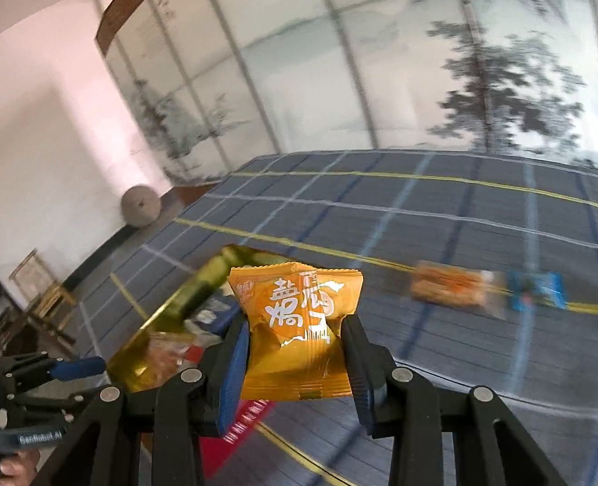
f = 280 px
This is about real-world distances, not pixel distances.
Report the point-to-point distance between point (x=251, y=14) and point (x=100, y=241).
About 2747 millimeters.

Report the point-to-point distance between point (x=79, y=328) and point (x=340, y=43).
About 1189 millimeters.

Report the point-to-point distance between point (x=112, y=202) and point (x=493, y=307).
About 3284 millimeters.

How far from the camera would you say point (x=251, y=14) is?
I'd say 900 millimeters.

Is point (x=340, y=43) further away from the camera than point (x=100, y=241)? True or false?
false

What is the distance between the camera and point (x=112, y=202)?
Maybe 2569 millimeters.

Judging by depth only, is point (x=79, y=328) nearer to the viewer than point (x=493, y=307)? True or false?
false

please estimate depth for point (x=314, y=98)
Approximately 1082 millimeters.

